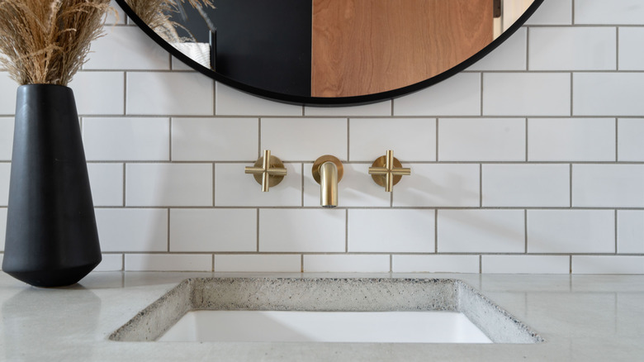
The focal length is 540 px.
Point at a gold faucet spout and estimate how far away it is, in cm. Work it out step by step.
Location: (328, 178)
Opposite edges: (327, 154), (329, 207)
Apparent size = sqrt((329 - 327)**2 + (207 - 154)**2) = 53 px
True size ~ 8.1 cm
Distance = focal length * true size / apparent size = 540 * 8.1 / 53 = 82.5 cm
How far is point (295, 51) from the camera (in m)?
0.902
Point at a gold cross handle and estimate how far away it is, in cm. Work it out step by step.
Location: (267, 171)
Opposite edges: (258, 183), (278, 159)
Apparent size = sqrt((278 - 258)**2 + (183 - 159)**2) = 31 px
True size ~ 5.3 cm
Distance = focal length * true size / apparent size = 540 * 5.3 / 31 = 92.3 cm
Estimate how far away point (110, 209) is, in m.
0.941
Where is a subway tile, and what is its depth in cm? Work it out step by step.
Location: (571, 140)
Opposite edges: (527, 140), (614, 140)
Apparent size = 614 - 527 = 87 px
True size ~ 15.2 cm
Distance = focal length * true size / apparent size = 540 * 15.2 / 87 = 94.3 cm
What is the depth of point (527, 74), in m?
0.945
